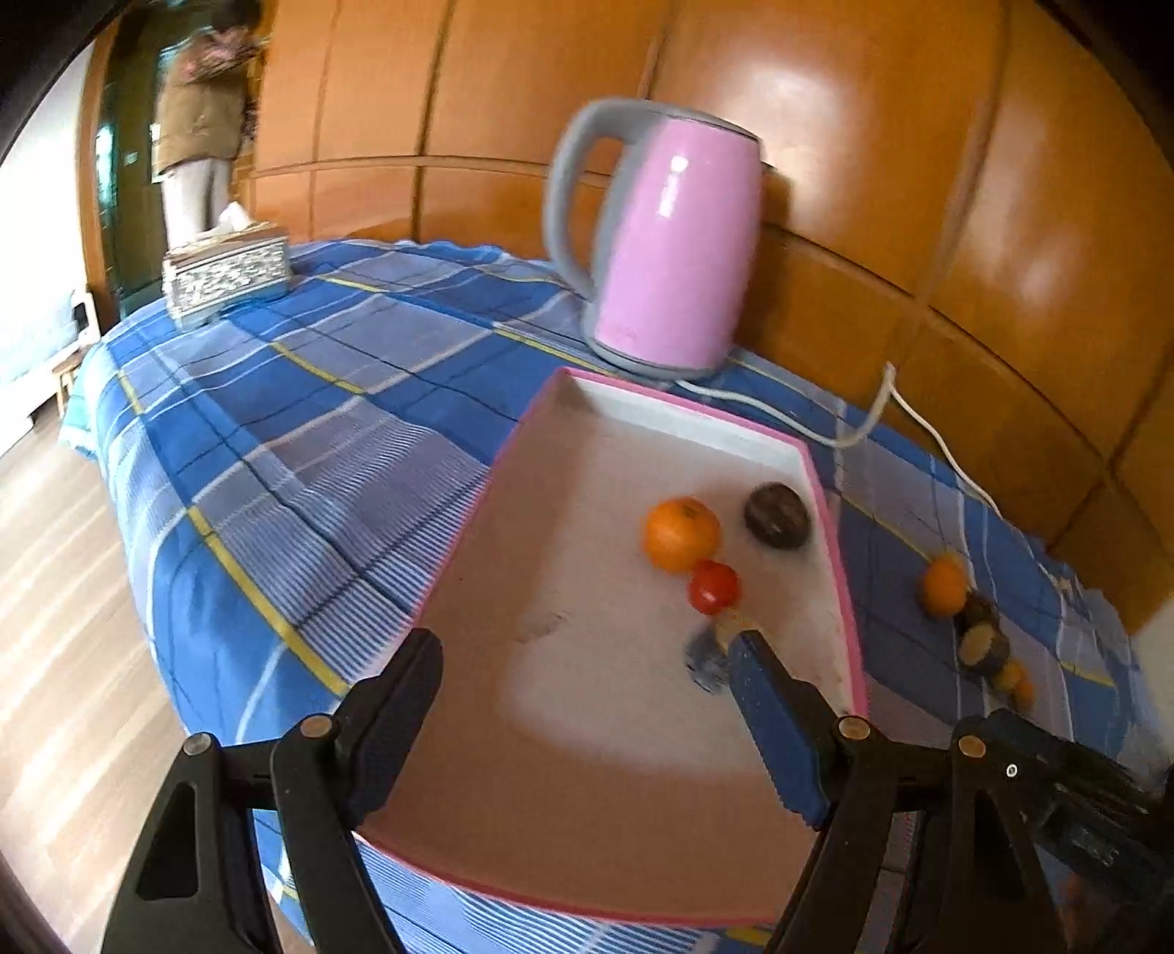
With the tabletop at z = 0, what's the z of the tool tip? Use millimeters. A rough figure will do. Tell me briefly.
The drop is 62 mm.
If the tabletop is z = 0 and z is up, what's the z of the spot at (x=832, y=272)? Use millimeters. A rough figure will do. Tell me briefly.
It's 137 mm up.
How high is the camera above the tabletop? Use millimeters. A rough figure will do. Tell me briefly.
The camera is at 177 mm.
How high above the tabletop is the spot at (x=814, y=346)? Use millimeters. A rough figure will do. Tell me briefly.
It's 41 mm up.
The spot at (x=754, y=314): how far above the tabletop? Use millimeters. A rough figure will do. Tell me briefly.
Its height is 45 mm.
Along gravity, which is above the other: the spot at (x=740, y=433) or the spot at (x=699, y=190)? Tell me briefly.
It's the spot at (x=699, y=190).
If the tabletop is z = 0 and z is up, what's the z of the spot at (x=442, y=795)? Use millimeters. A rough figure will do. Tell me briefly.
It's 0 mm up.
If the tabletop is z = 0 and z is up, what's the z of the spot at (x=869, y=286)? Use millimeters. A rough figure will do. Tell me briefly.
Its height is 142 mm.
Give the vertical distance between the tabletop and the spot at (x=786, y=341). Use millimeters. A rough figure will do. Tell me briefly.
It's 30 mm up.
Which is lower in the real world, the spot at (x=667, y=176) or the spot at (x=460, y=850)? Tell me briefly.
It's the spot at (x=460, y=850).
